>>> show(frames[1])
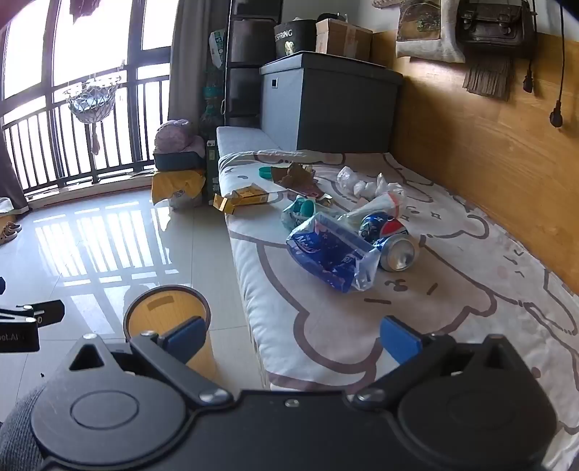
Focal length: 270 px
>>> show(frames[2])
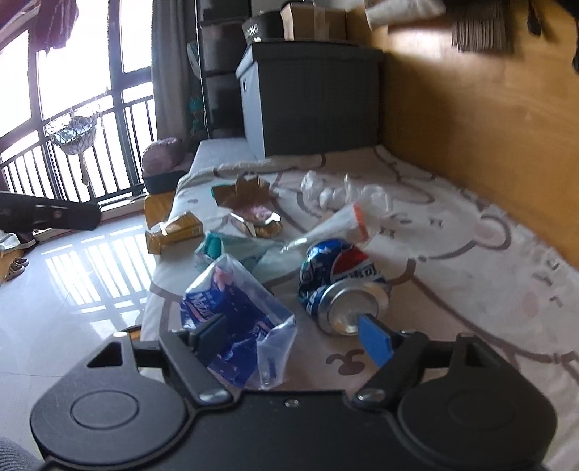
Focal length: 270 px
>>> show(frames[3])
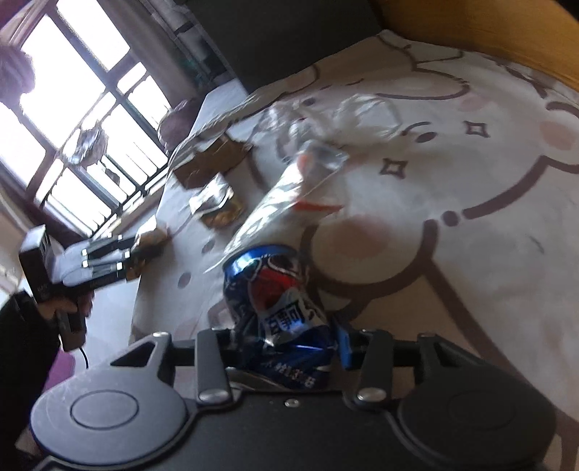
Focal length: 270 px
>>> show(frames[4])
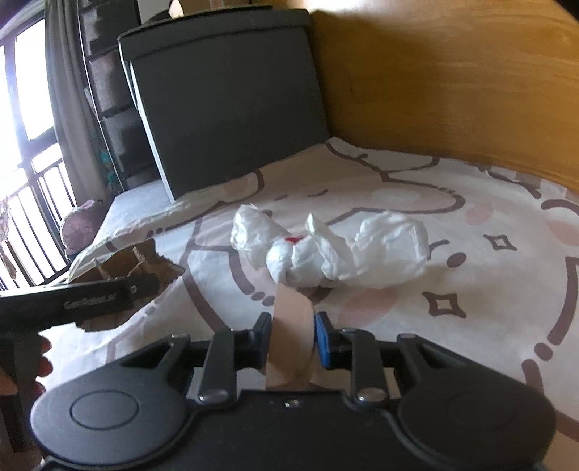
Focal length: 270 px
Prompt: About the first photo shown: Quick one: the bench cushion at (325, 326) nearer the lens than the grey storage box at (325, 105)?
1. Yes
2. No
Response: 1

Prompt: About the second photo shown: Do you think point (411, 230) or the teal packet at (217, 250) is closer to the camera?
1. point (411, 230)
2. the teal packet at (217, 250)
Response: 2

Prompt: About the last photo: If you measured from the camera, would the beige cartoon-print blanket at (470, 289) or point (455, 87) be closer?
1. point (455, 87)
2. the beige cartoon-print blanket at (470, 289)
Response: 2

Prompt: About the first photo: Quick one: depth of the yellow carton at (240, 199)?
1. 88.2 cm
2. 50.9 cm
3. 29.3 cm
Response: 2

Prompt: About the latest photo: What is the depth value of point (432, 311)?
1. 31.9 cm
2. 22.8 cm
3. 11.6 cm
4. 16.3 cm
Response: 4

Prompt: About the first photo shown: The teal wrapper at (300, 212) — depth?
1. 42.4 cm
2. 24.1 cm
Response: 1

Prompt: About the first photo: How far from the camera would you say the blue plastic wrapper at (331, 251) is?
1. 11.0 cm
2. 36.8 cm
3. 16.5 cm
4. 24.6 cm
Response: 2

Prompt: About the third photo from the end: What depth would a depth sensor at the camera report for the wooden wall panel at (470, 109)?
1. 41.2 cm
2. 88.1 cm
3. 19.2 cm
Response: 1

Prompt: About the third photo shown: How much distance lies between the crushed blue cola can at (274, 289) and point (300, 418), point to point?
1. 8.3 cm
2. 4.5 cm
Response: 1

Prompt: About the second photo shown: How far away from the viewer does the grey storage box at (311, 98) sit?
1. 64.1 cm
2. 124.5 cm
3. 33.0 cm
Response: 1

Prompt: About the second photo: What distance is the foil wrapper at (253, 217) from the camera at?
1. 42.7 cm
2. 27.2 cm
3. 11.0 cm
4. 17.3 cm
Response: 1

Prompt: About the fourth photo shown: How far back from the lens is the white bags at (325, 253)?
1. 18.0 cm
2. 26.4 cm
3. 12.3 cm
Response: 1

